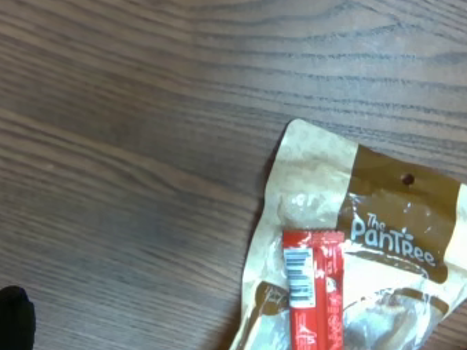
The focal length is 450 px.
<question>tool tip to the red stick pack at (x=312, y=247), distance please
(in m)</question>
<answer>about 0.152 m</answer>
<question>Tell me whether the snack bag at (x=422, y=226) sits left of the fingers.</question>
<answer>nope</answer>
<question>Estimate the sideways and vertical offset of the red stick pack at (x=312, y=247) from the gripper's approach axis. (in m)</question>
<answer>0.027 m to the right, 0.080 m down</answer>
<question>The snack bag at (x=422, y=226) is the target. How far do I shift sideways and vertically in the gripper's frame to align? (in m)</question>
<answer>0.092 m to the right, 0.078 m down</answer>
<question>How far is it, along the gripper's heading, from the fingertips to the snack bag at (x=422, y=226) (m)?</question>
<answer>about 0.142 m</answer>
